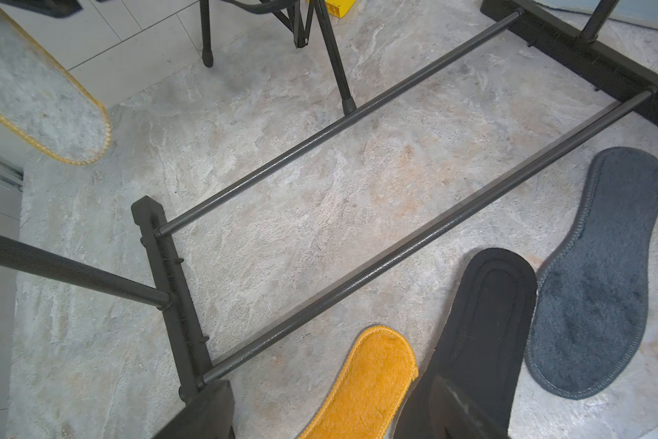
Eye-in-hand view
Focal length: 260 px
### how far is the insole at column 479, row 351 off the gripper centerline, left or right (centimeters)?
13.2 centimeters to the right or so.

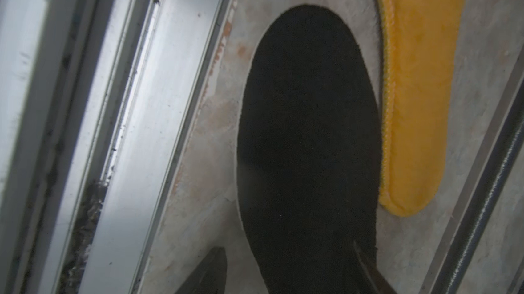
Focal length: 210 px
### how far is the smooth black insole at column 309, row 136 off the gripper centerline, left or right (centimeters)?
1.2 centimeters to the right or so.

